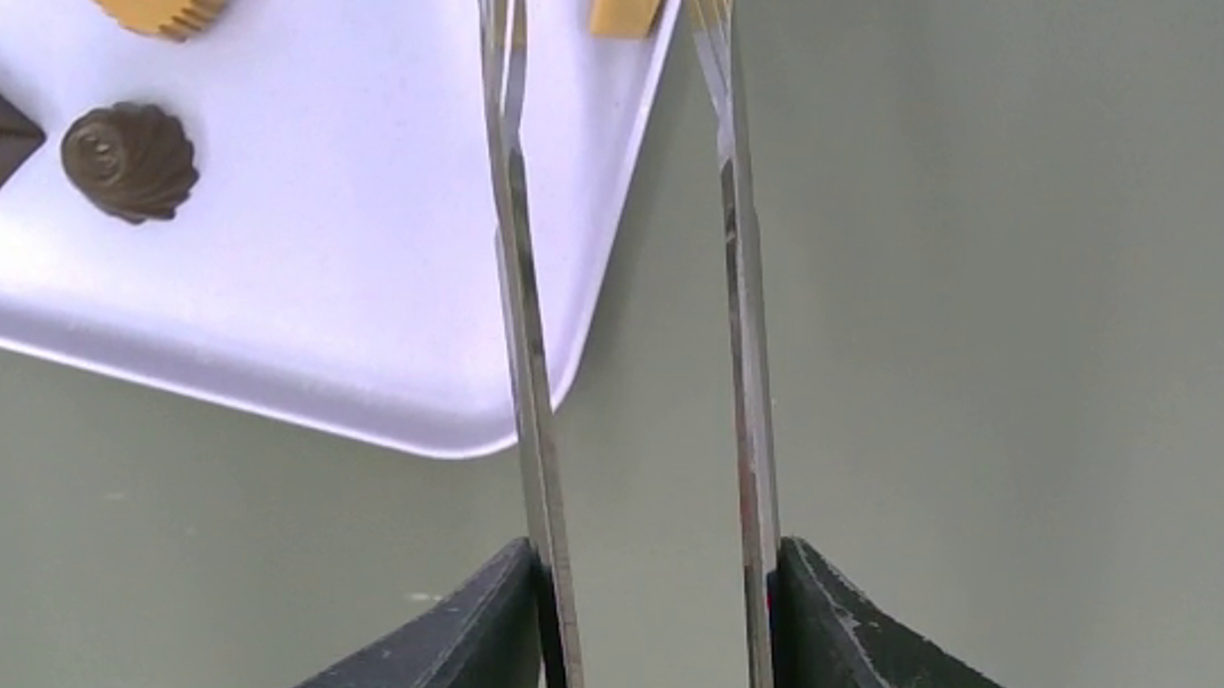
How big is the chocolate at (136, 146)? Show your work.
True span ≈ 2.9 cm
Edges: (104, 211), (156, 108)
Apparent span = √((156 - 104)² + (211 - 108)²) = 115 px
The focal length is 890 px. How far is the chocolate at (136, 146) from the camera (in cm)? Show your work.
Distance from the camera = focal length × true span / apparent span = 890 × 2.9 / 115 = 22.4 cm
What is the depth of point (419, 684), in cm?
8.5
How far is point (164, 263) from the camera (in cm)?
23.2
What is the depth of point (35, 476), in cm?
24.5
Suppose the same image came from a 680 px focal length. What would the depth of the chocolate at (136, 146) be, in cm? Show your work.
Distance from the camera = focal length × true span / apparent span = 680 × 2.9 / 115 = 17.1 cm
